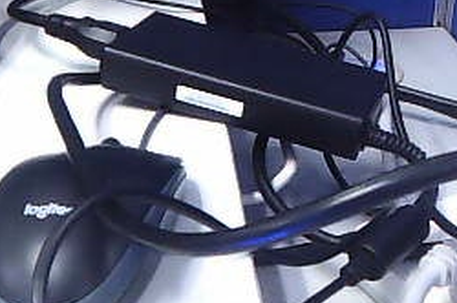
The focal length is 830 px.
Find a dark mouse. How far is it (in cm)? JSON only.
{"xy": [101, 274], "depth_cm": 25.1}
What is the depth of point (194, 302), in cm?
27.1
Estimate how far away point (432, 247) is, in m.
0.325
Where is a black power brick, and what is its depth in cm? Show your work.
Position in the image: (255, 83)
Edges: (110, 43), (376, 115)
Size in the image = √((376 - 110)² + (115 - 43)²) = 276 px
Real size ≈ 12.9 cm
Distance = focal length × real size / size in the image = 830 × 12.9 / 276 = 38.8 cm
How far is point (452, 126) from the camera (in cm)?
52.0
